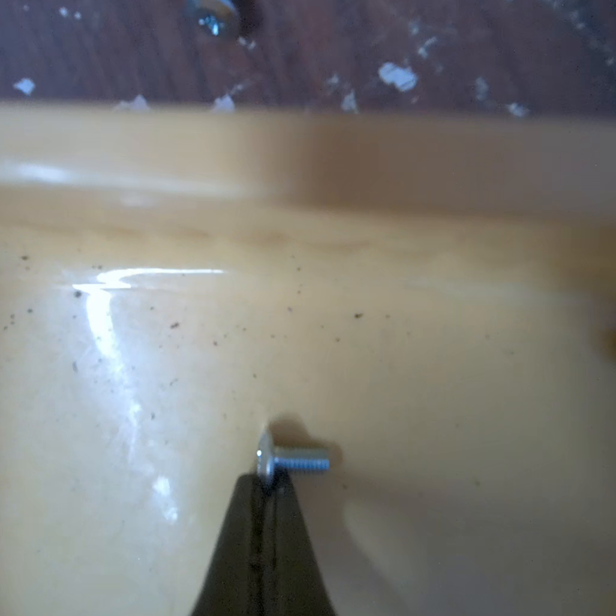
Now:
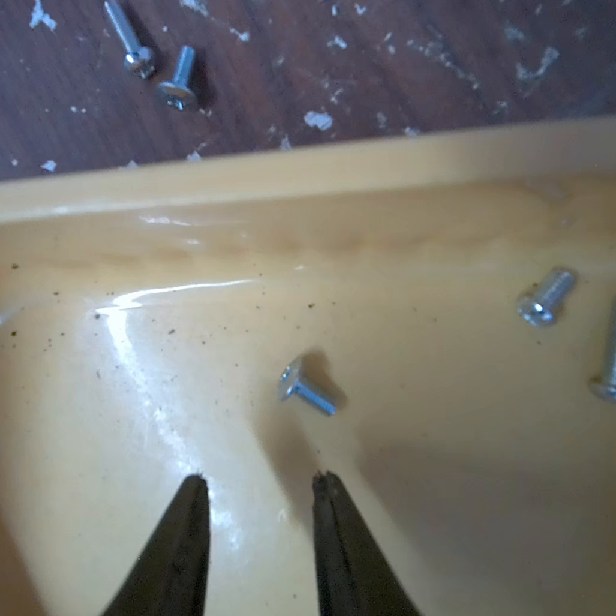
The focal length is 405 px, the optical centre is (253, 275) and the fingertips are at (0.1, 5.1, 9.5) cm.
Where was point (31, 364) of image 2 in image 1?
out of view
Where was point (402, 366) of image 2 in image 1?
[461, 403]
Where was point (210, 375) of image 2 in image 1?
[220, 384]
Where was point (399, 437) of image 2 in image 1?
[442, 480]
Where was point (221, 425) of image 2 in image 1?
[229, 444]
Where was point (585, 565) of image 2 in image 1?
out of view
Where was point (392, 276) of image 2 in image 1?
[468, 293]
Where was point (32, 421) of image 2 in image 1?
out of view
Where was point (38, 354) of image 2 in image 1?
out of view
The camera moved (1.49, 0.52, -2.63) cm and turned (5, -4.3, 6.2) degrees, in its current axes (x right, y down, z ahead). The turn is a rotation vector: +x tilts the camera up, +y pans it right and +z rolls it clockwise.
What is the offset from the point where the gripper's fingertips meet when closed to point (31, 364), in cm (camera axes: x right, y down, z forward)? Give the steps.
In image 1: out of view, so can't triangulate
Depth by eye ≈ 13.3 cm
Right of the camera ≈ -7.3 cm
Down from the camera ≈ 2.7 cm
Offset = (right, down, depth) - fingertips = (-7.3, 2.7, 13.3) - (0.1, 5.1, 9.5) = (-7.4, -2.4, 3.8) cm
Between the fingers? no
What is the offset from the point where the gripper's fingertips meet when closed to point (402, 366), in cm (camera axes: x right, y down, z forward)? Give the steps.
In image 1: (461, 403)
Lens distortion: small
Corrected for the turn = (461, 403) rotated by (-5, 4.3, -6.2) degrees = (524, 423)
Disparity in x = 524 - 402 = 122 px
Pixels from centre = 524 - 253 = 271 px
Depth = (focal length · move right - pixels from centre · move ahead) / disparity = (405 · 1.49 - 271 · (-2.63)) / 122 = (603.45 - (-712.73)) / 122 = 1316.18 / 122 = 10.8 cm
Right of the camera = (x - centre x) · depth / focal length = (402 - 253) · 10.8 / 405 = 4.0 cm
Down from the camera = (y - centre y) · depth / focal length = (366 - 275) · 10.8 / 405 = 2.4 cm
Offset = (right, down, depth) - fingertips = (4.0, 2.4, 10.8) - (0.1, 5.1, 9.5) = (3.9, -2.7, 1.3) cm
Between the fingers? no
